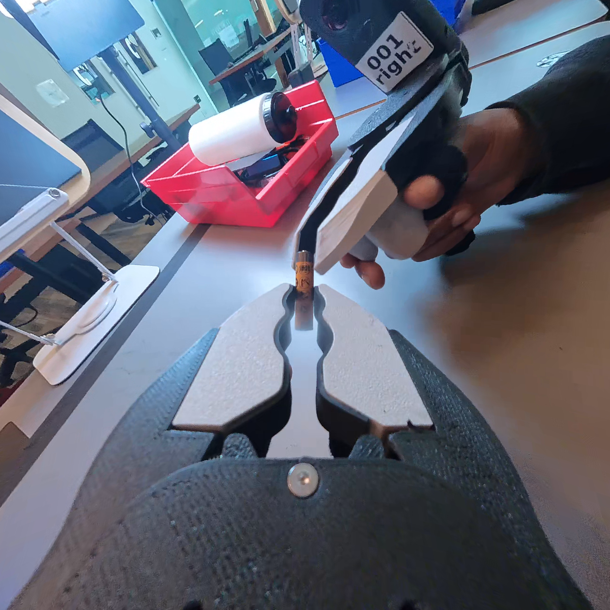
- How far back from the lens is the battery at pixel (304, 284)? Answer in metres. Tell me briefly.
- The camera sees the battery at pixel (304, 284) at a depth of 0.14 m.
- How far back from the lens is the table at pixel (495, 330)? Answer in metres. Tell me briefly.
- The camera sees the table at pixel (495, 330) at a depth of 0.17 m.
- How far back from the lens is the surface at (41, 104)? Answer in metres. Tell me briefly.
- The camera sees the surface at (41, 104) at a depth of 3.33 m.
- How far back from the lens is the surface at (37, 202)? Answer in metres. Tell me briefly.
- The camera sees the surface at (37, 202) at a depth of 0.33 m.
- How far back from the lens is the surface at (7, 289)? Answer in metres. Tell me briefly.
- The camera sees the surface at (7, 289) at a depth of 1.22 m.
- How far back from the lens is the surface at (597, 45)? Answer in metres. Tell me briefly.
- The camera sees the surface at (597, 45) at a depth of 0.15 m.
